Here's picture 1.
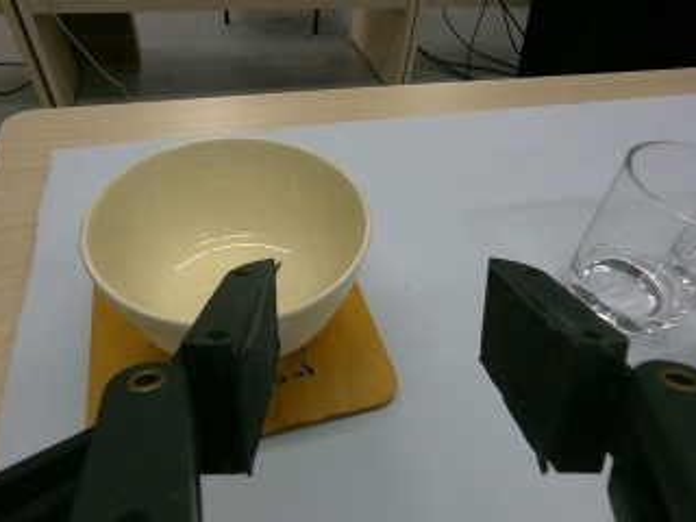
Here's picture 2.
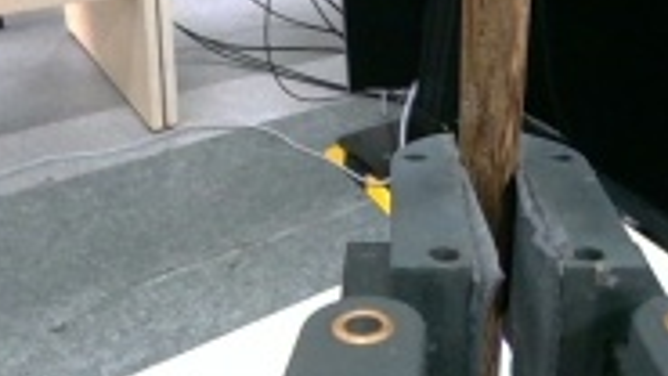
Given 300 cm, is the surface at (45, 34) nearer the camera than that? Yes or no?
yes
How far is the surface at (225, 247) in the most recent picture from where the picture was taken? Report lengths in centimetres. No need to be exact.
148 cm
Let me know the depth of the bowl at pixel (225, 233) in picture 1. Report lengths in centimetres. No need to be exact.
26 cm
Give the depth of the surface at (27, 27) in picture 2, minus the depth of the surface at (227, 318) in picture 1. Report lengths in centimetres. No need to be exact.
204 cm
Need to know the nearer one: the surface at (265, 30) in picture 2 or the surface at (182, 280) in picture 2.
the surface at (182, 280) in picture 2
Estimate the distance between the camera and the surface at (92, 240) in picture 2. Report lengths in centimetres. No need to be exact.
147 cm
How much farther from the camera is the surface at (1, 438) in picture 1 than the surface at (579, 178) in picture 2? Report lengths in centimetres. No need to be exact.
10 cm
